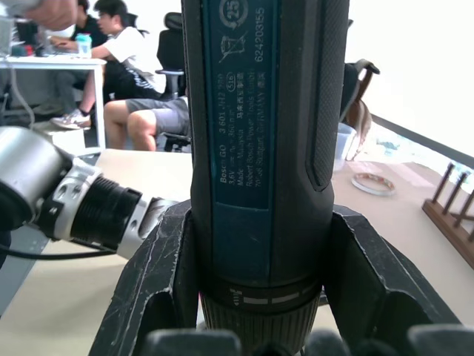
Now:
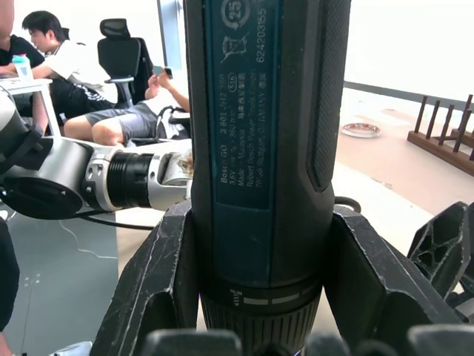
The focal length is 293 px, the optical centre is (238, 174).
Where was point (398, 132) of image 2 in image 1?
[414, 195]
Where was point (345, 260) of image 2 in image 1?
on the gripper
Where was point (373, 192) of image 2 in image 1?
hidden
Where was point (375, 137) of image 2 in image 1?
[387, 196]
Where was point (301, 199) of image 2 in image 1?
on the gripper
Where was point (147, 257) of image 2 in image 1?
on the gripper
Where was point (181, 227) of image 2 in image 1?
on the gripper
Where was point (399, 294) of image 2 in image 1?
on the gripper
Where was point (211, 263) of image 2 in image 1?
on the gripper
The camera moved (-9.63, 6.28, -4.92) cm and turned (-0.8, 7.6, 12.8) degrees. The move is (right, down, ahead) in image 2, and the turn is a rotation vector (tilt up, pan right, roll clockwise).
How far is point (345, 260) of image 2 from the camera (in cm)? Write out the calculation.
Same point in image 1: it moves with the camera, so can't triangulate
Depth ≈ 7.2 cm
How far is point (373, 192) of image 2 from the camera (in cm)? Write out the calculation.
Same point in image 1: hidden, so can't triangulate
Depth ≈ 44.0 cm
